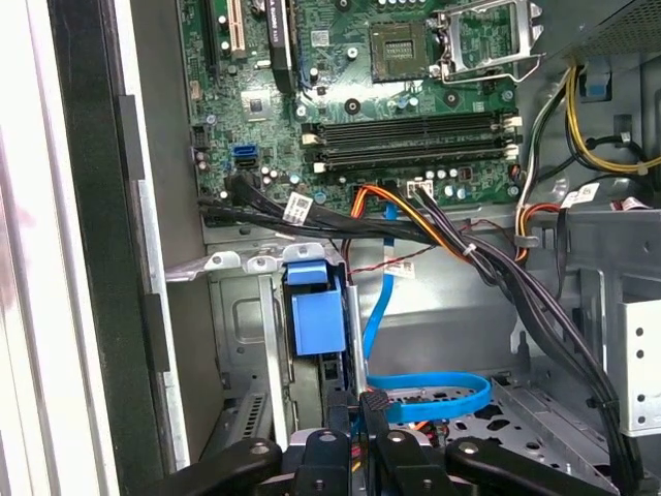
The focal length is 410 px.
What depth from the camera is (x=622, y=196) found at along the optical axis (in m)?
0.322

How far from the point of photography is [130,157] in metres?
0.155

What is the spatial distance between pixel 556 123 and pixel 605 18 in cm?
10.4

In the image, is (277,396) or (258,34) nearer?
(277,396)

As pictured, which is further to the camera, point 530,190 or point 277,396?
point 530,190

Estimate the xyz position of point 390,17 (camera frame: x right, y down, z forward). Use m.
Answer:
(0.047, -0.175, 0.302)

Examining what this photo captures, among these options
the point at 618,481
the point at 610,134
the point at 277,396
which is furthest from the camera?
the point at 610,134

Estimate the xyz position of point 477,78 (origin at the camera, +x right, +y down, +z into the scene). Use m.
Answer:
(0.113, -0.132, 0.307)

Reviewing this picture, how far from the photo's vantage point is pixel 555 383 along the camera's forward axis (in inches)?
11.77

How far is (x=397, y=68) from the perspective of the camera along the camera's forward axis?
304mm

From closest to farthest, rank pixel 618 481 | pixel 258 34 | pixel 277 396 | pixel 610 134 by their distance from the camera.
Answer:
pixel 277 396
pixel 618 481
pixel 258 34
pixel 610 134

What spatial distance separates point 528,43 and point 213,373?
1.074ft

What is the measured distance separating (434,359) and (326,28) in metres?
0.274

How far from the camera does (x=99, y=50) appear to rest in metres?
0.147

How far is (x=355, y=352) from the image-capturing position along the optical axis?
187mm

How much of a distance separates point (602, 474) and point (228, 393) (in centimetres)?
25.4

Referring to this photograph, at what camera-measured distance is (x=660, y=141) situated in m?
0.317

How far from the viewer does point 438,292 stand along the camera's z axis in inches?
13.34

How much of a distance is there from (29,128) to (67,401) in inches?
3.98

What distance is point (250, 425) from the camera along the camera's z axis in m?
0.272

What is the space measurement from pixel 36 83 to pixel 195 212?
153 mm

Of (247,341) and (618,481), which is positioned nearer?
(618,481)

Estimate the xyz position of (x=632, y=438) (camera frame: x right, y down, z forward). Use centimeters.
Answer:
(15.2, 9.3, 20.2)
